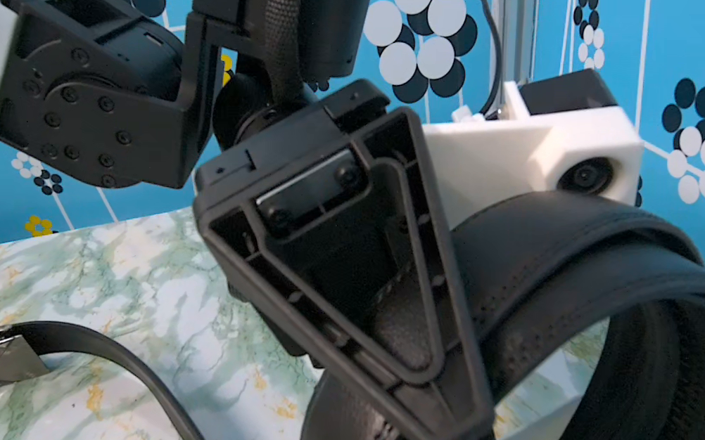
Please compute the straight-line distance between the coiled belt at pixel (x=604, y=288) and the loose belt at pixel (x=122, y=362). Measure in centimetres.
roughly 32.4 cm

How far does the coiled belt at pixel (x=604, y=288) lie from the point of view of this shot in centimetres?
roughly 10.1 cm

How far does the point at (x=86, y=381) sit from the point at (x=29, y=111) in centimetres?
roughly 22.4 cm

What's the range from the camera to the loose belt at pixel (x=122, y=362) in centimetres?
roughly 32.8 cm

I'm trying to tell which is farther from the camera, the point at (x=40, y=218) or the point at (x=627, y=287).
the point at (x=40, y=218)

